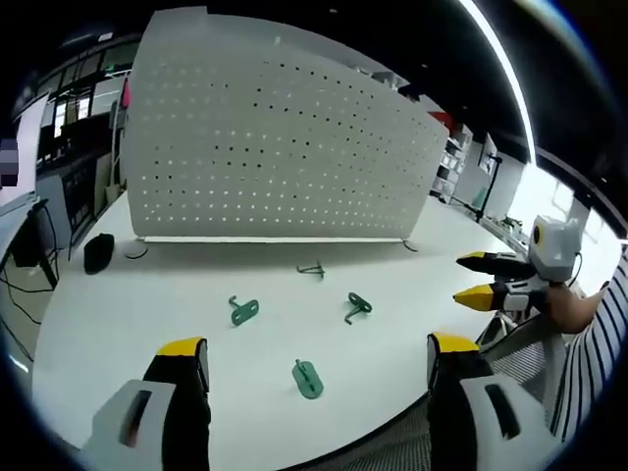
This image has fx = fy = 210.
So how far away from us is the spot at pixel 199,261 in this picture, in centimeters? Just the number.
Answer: 31.4
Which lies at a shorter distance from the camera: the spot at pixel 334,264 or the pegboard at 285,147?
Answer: pegboard at 285,147
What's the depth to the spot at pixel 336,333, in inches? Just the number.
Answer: 10.5
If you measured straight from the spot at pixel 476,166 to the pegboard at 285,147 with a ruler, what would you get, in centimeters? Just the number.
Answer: 537.4
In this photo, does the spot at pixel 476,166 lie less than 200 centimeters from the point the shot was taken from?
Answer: No.
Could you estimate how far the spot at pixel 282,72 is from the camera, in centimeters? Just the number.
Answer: 24.6
